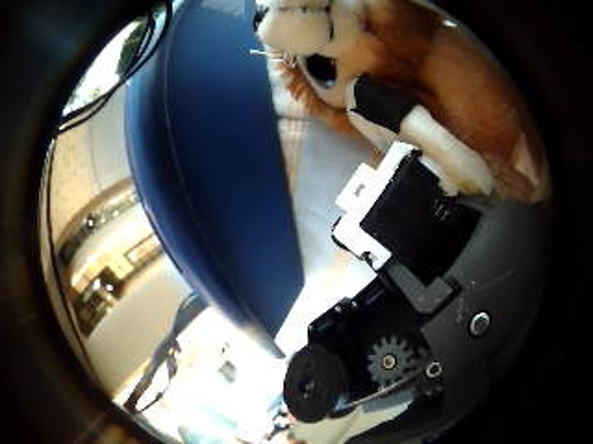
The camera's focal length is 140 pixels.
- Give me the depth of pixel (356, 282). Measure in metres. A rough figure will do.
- about 0.13 m
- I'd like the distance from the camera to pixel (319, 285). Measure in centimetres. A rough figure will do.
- about 17 cm
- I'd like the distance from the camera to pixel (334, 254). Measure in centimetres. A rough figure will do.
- about 13 cm
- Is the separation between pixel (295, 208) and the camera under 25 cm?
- yes
